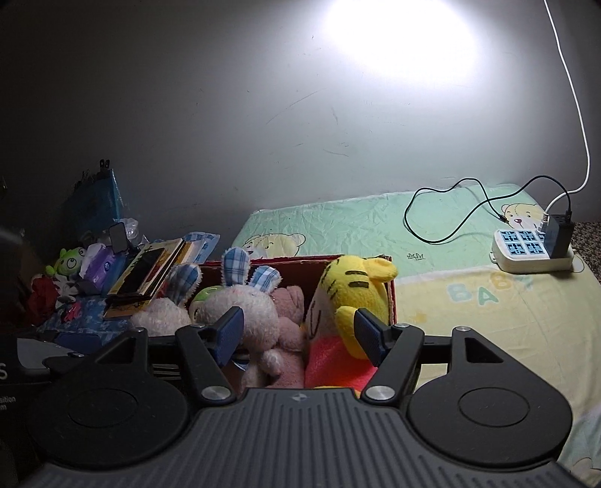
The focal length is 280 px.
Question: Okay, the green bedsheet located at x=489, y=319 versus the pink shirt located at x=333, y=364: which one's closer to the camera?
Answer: Pretty sure it's the pink shirt.

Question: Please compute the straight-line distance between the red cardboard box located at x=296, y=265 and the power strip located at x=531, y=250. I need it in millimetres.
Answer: roughly 406 millimetres

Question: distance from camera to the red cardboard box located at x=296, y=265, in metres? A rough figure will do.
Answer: The red cardboard box located at x=296, y=265 sits about 0.33 metres away.

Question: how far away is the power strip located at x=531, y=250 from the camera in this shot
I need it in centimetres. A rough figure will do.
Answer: Around 37 centimetres.

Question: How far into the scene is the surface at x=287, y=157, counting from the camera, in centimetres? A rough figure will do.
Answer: Its depth is about 68 centimetres.

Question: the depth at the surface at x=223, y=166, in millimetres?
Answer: About 712 millimetres from the camera.

